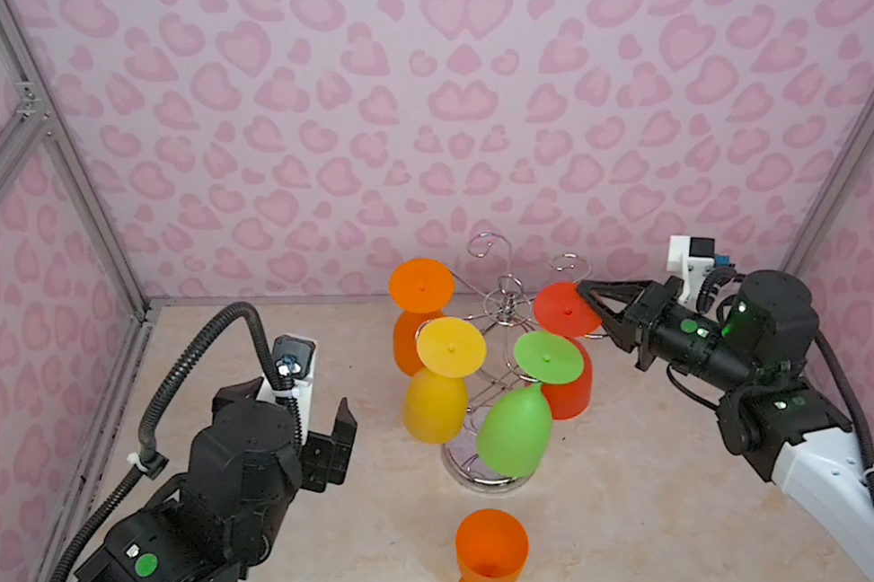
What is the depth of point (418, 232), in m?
1.153
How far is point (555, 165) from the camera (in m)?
1.060
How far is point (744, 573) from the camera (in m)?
0.909
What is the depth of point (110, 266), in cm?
117.4
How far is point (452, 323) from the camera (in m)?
0.729
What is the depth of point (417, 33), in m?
0.909
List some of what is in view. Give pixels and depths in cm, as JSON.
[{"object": "orange plastic wine glass", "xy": [492, 552], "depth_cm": 75.7}]
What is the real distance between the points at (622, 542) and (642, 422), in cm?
21.2
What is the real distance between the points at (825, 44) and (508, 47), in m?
0.430
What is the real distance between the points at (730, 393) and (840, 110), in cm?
63.8
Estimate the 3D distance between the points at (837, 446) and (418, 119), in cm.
71.1
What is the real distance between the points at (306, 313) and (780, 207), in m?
0.833
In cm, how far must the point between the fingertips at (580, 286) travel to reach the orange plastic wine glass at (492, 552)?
31.2
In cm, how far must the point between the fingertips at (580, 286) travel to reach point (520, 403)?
14.4
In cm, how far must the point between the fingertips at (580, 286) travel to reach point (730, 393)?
19.9
